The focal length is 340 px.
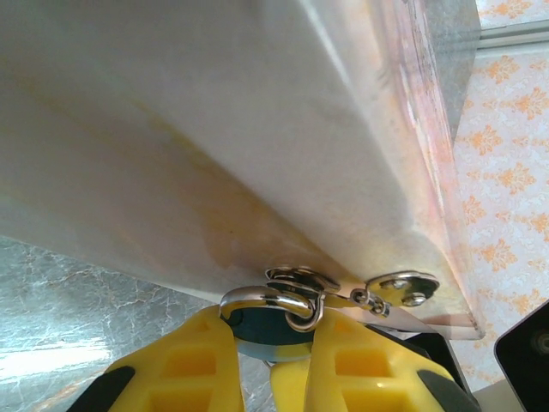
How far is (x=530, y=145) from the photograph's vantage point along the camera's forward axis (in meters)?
0.60

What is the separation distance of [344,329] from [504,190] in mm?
678

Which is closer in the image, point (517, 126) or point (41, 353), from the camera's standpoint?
point (41, 353)

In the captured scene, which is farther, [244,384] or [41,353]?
[41,353]

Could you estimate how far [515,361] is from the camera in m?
0.13

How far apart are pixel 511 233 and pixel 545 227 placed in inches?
1.93

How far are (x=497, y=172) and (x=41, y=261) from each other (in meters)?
0.72

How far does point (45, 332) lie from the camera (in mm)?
145

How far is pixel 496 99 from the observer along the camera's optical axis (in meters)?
0.65

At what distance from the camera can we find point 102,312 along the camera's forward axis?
16.3 cm

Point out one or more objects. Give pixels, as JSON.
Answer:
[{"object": "latch ring", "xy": [267, 297]}]

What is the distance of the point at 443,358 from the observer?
0.16 m

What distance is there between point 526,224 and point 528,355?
576 millimetres

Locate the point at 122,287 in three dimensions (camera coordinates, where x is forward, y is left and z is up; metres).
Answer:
(0.168, 0.074, -0.040)

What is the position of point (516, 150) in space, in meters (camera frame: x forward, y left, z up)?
(0.613, -0.453, 0.103)

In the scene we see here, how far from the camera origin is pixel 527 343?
130 mm

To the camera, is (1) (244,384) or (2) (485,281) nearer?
(1) (244,384)

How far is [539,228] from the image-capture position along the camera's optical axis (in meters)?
0.57
